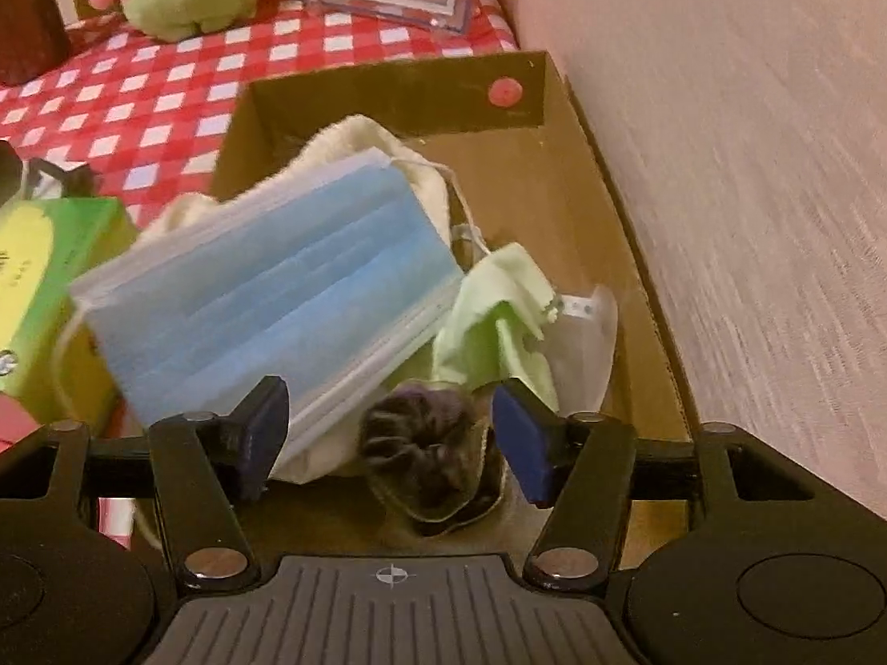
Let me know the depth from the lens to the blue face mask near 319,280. approximately 239 millimetres
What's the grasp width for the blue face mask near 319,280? approximately 92 millimetres
